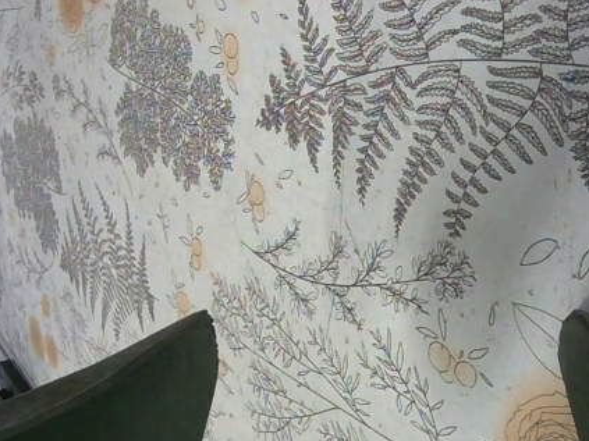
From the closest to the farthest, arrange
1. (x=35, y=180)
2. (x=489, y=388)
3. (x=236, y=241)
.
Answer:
(x=489, y=388), (x=236, y=241), (x=35, y=180)

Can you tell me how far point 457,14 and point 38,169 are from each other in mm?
392

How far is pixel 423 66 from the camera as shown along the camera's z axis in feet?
0.560

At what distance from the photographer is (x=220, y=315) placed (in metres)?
0.285

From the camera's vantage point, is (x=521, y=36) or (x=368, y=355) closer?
(x=521, y=36)

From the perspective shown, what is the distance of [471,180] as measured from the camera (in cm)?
16.2

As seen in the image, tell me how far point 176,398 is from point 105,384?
0.026 meters

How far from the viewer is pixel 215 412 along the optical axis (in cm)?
30.3

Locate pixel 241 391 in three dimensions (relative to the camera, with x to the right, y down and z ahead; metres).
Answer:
(-0.023, 0.078, 0.278)

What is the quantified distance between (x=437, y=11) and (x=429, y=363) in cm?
10.4

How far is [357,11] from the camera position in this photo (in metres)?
0.191

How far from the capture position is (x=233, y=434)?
290 mm

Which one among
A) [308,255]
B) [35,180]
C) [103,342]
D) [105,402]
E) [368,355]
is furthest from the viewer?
[35,180]

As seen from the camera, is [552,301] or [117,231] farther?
[117,231]

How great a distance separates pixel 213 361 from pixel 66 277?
0.341 m

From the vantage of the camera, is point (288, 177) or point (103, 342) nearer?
point (288, 177)

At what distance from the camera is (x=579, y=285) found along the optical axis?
0.453ft

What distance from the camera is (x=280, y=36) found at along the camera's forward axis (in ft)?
0.732

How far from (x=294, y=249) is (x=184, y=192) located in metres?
0.087

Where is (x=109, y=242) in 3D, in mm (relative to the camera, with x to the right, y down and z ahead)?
(-109, 14, 384)

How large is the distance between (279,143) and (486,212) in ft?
0.318

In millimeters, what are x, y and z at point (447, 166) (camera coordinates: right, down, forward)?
(44, -16, 168)

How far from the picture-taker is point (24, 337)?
0.588m
